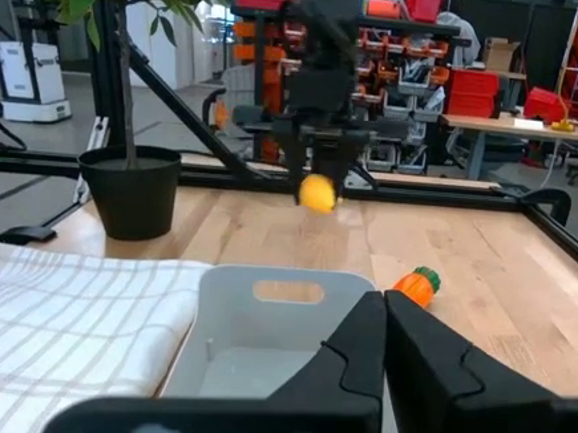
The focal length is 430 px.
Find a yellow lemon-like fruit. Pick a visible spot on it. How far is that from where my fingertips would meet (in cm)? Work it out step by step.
Where the fingertips would meet: at (380, 307), depth ≈ 10.9 cm
Yellow lemon-like fruit: at (318, 199), depth ≈ 42.7 cm
Ahead = object depth − fingertip depth = 42.7 − 10.9 = 31.8 cm
Right of the fingertips ≈ -3.1 cm
Down from the fingertips ≈ -5.2 cm
Straight-line distance = √(ahead² + right² + down²) = √(31.8² + (-3.1)² + (-5.2)²) = 32.4 cm
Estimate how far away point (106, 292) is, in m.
0.402
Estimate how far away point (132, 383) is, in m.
0.295
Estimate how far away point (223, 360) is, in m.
0.351
